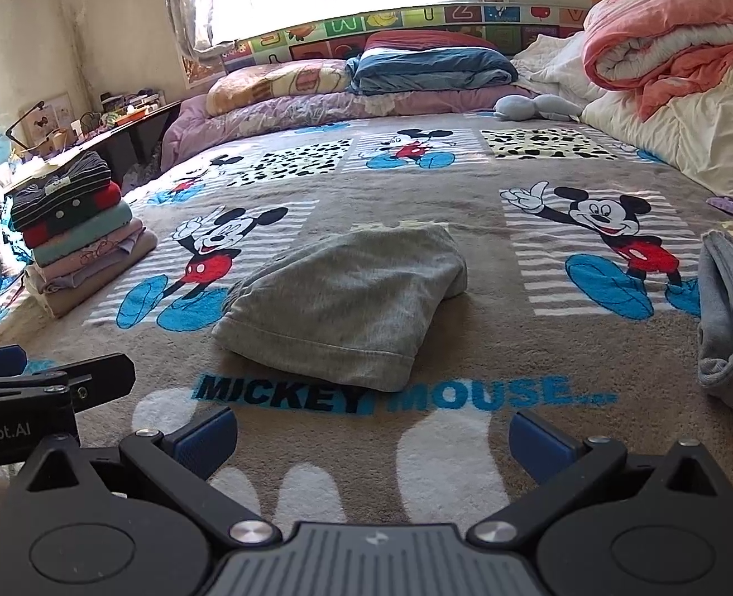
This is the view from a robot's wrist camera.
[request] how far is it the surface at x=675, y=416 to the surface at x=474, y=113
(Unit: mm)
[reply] The surface at x=474, y=113 lies at a distance from the surface at x=675, y=416 of about 1173 millimetres.
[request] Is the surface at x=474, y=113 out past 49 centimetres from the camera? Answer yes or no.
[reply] Yes
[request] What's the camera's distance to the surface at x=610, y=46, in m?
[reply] The estimated depth of the surface at x=610, y=46 from the camera is 0.714 metres.
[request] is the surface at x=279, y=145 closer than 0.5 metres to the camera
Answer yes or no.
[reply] No
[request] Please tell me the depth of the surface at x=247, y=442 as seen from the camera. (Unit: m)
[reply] The surface at x=247, y=442 lies at roughly 0.314 metres from the camera.
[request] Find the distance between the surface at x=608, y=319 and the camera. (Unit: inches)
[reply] The estimated depth of the surface at x=608, y=319 from the camera is 13.9 inches.
